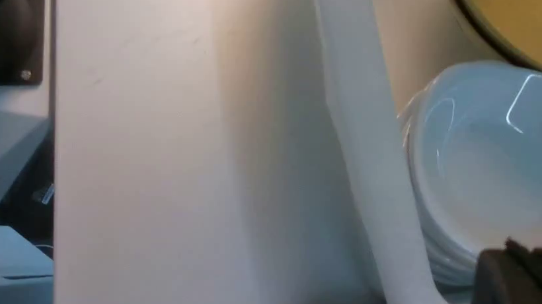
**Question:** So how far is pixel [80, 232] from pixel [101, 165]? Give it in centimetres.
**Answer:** 4.8

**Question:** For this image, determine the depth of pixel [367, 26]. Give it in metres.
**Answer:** 0.340

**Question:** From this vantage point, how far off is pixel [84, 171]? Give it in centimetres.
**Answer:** 41.8

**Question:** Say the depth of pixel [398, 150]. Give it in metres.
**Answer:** 0.330

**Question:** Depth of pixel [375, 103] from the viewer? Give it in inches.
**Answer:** 13.0

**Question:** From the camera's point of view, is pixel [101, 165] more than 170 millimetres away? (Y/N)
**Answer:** Y.

